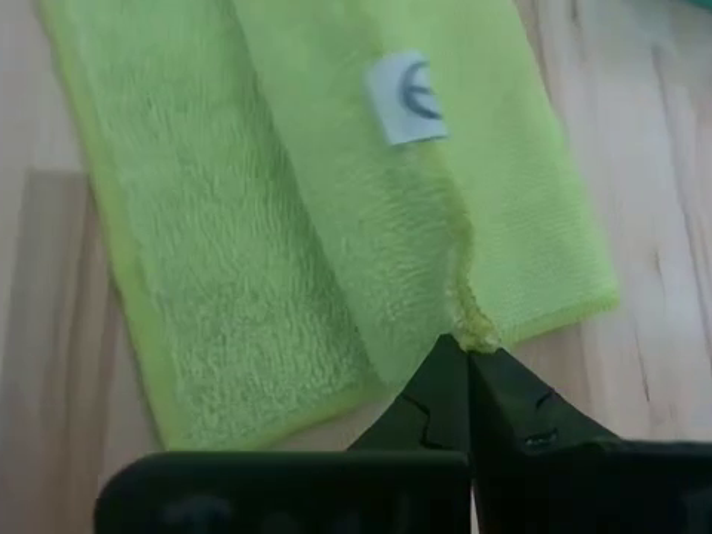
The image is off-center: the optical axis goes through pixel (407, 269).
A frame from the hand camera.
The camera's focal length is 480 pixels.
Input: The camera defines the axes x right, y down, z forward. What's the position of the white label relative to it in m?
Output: -0.003, -0.050, 0.126
